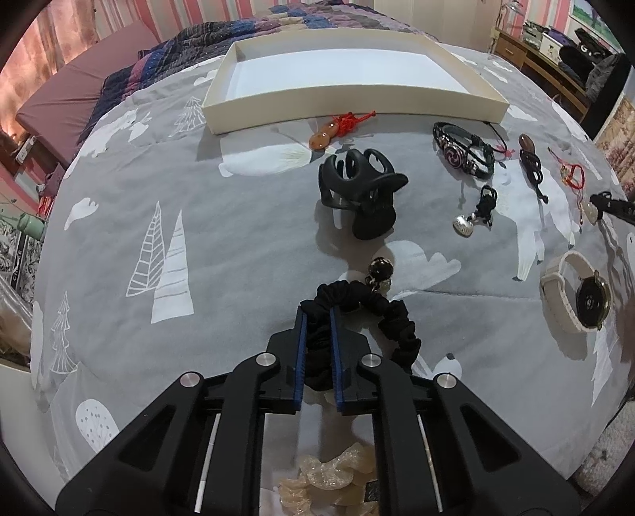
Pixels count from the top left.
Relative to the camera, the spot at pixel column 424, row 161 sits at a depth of 17.4 centimeters.
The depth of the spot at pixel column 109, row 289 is 13.9 centimeters.
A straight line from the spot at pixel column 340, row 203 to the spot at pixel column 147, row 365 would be 16.0 centimeters long.
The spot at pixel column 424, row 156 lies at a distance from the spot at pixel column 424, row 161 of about 0.5 centimeters.
